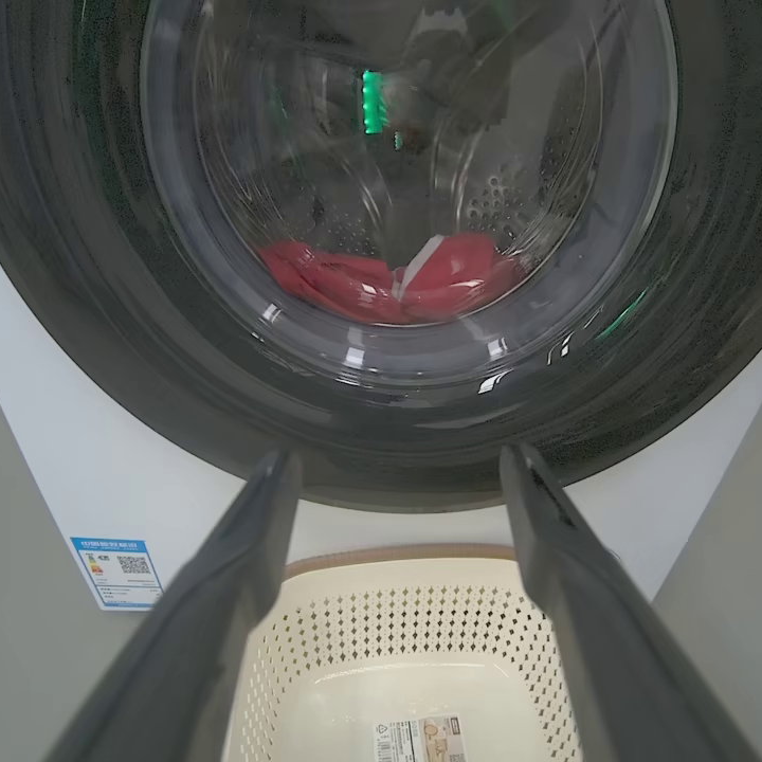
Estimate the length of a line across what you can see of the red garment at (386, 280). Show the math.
Real size ≈ 18.4 cm
Edges: (281, 285), (521, 275)
Size in the image = sqrt((521 - 281)^2 + (285 - 275)^2) = 240 px
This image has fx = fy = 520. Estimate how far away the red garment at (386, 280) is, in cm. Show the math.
Distance from the camera = focal length * real size / size in the image = 520 * 18.4 / 240 = 39.9 cm
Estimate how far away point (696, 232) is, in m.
0.29
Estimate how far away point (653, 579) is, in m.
0.51
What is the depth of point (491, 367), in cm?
37.1
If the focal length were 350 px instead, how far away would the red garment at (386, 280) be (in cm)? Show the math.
Distance from the camera = focal length * real size / size in the image = 350 * 18.4 / 240 = 26.8 cm
